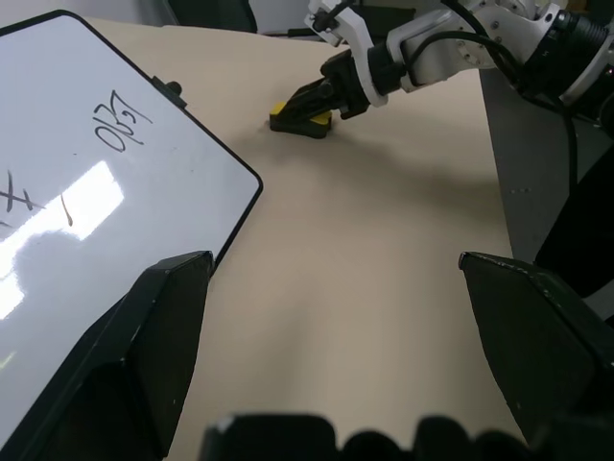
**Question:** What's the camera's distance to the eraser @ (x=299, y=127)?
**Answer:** Roughly 41.5cm

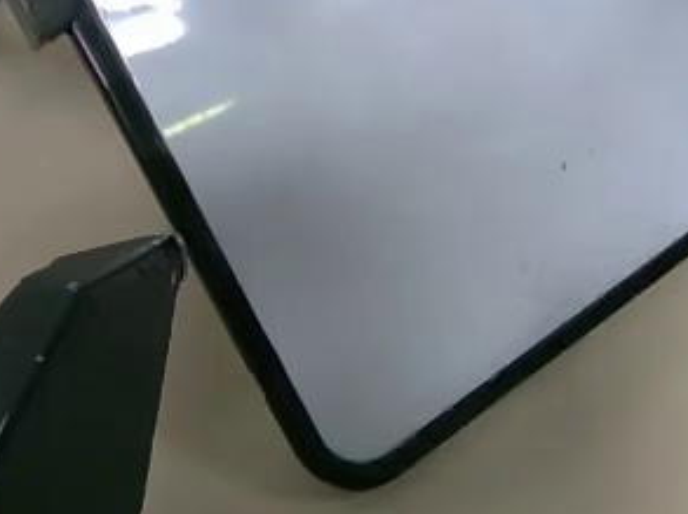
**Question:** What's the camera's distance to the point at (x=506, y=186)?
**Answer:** Roughly 16.8cm

